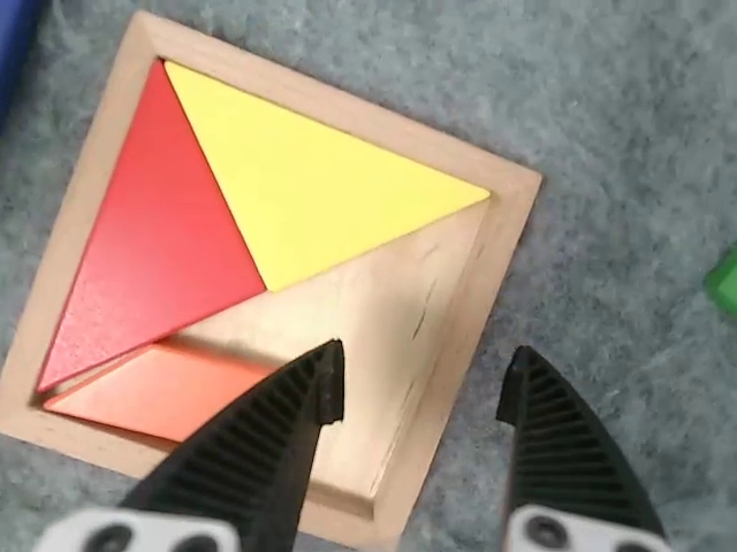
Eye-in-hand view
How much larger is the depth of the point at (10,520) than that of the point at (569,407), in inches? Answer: 2.1 in.
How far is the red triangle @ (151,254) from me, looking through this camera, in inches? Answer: 5.8 in.
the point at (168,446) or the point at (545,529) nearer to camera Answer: The point at (545,529).
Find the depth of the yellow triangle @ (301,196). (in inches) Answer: 6.0 in.
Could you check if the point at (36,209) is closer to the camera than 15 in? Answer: Yes.
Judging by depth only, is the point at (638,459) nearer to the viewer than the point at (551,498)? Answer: No.
